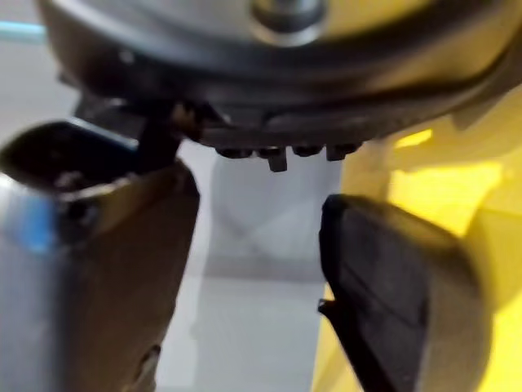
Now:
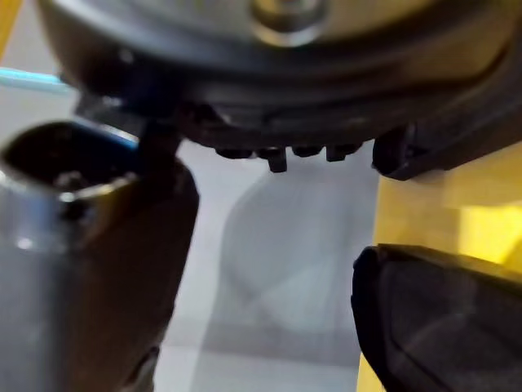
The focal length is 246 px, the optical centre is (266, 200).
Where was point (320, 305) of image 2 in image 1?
[302, 236]
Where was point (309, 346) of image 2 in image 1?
[293, 269]
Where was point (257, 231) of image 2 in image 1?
[243, 177]
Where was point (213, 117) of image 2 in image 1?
on the gripper
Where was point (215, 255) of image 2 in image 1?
[207, 200]
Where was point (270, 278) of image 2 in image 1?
[258, 217]
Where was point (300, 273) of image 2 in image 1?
[284, 211]
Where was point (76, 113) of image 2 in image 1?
on the gripper
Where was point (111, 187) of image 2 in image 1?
on the gripper
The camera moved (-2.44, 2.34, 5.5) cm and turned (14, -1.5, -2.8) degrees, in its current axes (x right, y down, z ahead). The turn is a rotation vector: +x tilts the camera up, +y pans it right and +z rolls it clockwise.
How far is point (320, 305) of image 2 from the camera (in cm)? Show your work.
Same point in image 1: (302, 236)
Lens distortion: small
With the camera's turn undone = (302, 236) rotated by (-14, 1.5, 2.8) degrees = (308, 303)
Disparity in x = 308 − 320 = -12 px
Pixels from centre = 308 − 266 = 42 px
Depth = (focal length × move right − pixels from centre × move ahead) ÷ disparity = (246 × (-2.44) − 42 × 5.5) ÷ (-12) = (-600.24 − 231) ÷ (-12) = -831.24 ÷ (-12) = 69.3 cm
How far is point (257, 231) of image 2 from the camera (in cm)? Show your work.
Same point in image 1: (243, 177)
Lens distortion: small
With the camera's turn undone = (243, 177) rotated by (-14, 1.5, 2.8) degrees = (249, 236)
Disparity in x = 249 − 257 = -8 px, too small to triangulate
Depth by eye ≈ 68.7 cm
